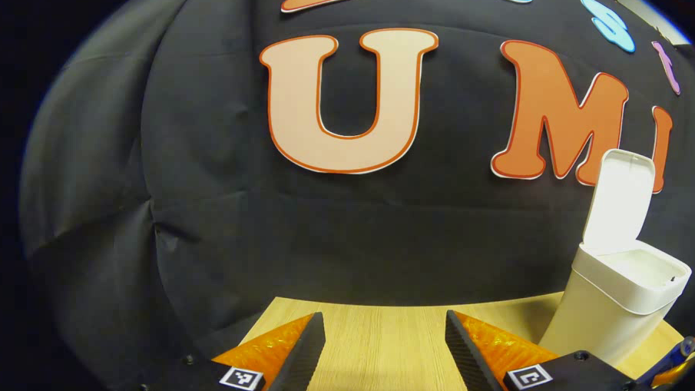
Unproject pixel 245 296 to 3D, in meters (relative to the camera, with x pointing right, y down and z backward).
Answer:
(-0.287, 0.300, -0.577)

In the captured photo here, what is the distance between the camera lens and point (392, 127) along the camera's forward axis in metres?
0.422

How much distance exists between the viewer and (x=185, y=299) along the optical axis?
45.6cm

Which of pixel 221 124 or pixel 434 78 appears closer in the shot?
pixel 434 78

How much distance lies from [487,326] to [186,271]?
0.596m

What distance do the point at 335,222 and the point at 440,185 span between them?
233 mm

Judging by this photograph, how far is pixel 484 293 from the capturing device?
0.523 metres

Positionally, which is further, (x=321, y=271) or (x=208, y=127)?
(x=321, y=271)

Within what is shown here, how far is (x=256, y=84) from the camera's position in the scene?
0.475 m

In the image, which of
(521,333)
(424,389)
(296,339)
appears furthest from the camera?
(521,333)

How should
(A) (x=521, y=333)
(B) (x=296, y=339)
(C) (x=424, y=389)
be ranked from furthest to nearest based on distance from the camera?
(A) (x=521, y=333), (C) (x=424, y=389), (B) (x=296, y=339)

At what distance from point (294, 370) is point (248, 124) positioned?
534mm

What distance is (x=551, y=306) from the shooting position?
1.496ft

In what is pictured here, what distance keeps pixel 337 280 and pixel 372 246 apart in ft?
0.514

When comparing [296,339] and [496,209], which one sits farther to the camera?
[496,209]

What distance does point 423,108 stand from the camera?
39.8 cm

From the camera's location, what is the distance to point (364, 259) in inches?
21.47

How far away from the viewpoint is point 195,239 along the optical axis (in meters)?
0.477

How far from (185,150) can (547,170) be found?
749 millimetres

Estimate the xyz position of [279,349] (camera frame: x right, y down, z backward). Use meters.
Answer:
(-0.037, 0.085, -0.096)

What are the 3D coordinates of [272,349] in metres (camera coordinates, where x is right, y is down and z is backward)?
(-0.041, 0.085, -0.097)

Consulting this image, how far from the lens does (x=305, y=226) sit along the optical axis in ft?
1.776

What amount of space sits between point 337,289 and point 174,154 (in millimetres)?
540
